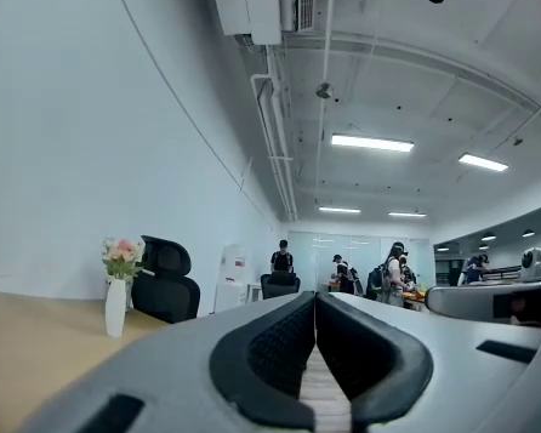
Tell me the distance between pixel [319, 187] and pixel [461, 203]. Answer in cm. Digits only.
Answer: 450
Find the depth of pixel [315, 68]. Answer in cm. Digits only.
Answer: 196
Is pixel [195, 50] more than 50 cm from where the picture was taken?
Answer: yes
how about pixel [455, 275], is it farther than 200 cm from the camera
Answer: yes
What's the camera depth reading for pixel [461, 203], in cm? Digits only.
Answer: 355
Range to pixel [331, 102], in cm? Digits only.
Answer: 247
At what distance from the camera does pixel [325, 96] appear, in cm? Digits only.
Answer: 159
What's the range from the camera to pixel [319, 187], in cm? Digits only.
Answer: 552
